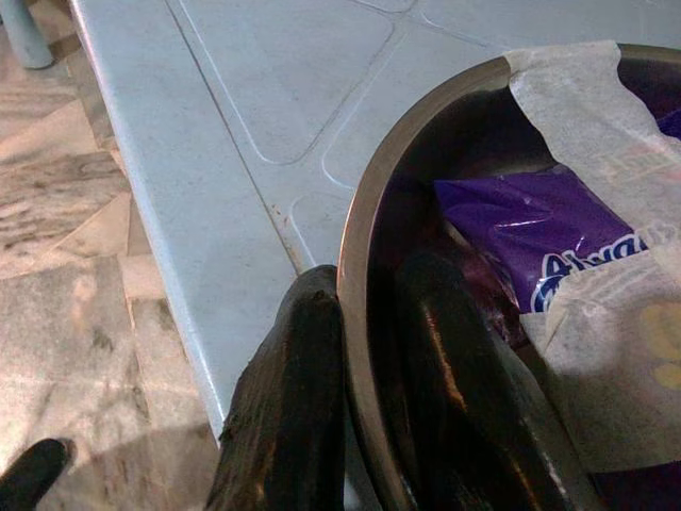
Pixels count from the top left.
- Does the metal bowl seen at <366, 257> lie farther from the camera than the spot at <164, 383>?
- No.
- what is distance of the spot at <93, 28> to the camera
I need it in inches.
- 6.0 inches.
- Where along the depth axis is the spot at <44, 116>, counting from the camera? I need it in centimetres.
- 106.3 centimetres.
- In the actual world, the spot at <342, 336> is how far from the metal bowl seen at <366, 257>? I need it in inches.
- 0.9 inches.
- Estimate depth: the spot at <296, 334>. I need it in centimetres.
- 7.0 centimetres.
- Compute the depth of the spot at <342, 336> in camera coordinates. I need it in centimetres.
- 7.9 centimetres.
